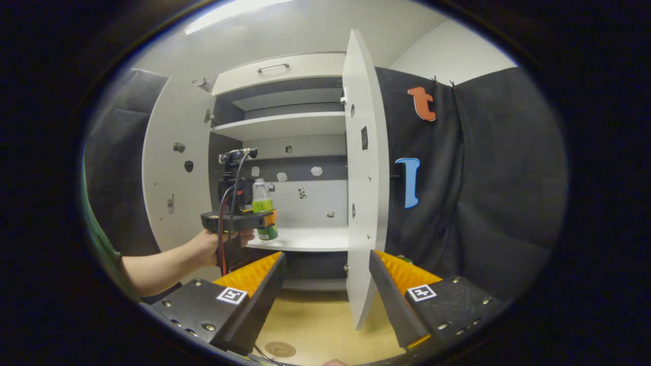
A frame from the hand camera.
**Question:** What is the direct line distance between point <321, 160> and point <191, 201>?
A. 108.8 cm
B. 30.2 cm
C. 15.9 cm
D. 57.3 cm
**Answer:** D. 57.3 cm

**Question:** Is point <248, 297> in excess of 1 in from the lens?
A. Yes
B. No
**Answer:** A. Yes

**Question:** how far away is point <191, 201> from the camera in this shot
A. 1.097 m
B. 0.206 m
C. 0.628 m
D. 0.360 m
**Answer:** D. 0.360 m

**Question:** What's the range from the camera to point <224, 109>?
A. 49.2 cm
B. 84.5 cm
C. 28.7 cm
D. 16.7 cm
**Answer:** A. 49.2 cm

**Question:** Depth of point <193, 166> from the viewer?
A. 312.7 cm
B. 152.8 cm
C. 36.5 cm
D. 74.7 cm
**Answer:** C. 36.5 cm

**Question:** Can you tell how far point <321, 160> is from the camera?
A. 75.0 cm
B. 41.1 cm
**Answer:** A. 75.0 cm

